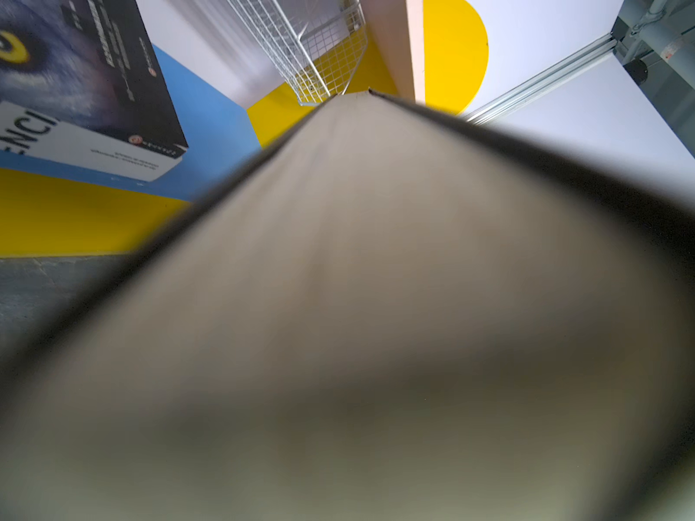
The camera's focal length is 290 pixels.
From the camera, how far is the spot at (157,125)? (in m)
Estimated at 0.224 metres.
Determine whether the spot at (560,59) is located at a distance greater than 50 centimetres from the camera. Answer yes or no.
yes
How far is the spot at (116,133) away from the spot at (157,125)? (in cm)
~3.3 centimetres
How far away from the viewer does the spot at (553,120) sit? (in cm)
That's 74.3 centimetres.
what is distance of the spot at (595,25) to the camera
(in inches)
I'd say 26.3 inches.
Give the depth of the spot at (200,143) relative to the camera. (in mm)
Approximately 368 millimetres.
